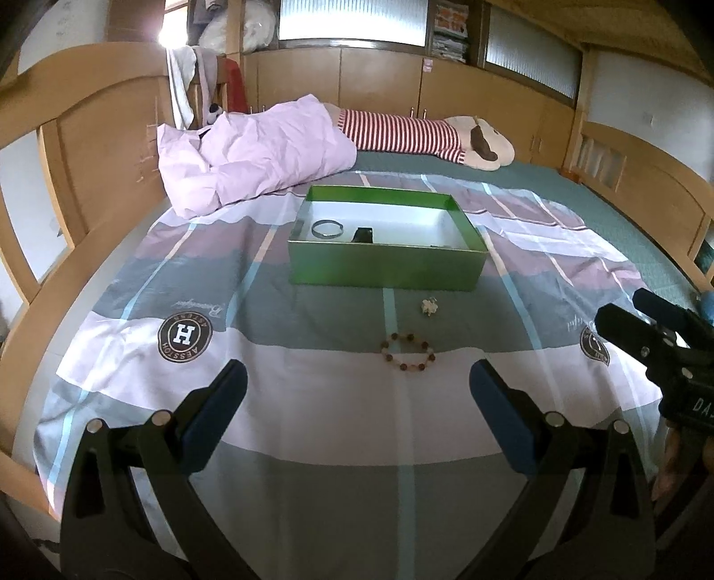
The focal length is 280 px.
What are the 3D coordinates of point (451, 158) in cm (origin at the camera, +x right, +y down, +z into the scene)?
(37.9, -50.1, 97.8)

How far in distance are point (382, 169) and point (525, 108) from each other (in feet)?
3.514

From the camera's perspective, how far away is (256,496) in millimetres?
171

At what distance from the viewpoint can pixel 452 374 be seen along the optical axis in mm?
282

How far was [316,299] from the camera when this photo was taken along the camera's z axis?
0.362 metres

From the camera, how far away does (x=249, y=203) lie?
57.1 cm

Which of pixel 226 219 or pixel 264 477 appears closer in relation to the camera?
pixel 264 477

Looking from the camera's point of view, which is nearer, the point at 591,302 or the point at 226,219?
the point at 591,302

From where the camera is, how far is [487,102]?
1.071 meters

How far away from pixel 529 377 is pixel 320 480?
0.864 feet

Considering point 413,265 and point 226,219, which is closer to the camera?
point 413,265

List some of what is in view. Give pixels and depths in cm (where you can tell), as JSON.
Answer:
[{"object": "green box", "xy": [384, 268], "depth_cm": 36.4}, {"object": "crumpled pink quilt", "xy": [255, 156], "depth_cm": 57.5}, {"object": "striped plush toy", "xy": [424, 134], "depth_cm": 97.7}, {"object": "silver bangle", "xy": [327, 229]}, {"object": "beaded bracelet", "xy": [408, 354]}]

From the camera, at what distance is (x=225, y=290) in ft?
1.174

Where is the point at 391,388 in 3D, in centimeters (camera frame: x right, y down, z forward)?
(3.5, 11.0, 26.9)

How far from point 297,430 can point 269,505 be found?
81 mm

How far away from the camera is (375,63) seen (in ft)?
3.111

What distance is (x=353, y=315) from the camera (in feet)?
1.134

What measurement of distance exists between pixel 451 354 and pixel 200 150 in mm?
706
